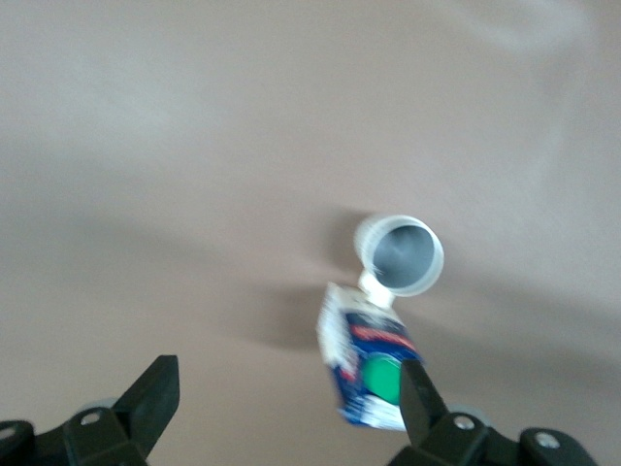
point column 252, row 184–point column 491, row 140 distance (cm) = 31.7
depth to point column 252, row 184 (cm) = 48.8
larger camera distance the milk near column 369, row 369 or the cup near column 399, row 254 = cup
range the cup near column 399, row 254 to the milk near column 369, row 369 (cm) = 20.1
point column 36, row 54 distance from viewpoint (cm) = 46.0
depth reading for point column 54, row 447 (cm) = 10.0
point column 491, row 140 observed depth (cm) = 48.8
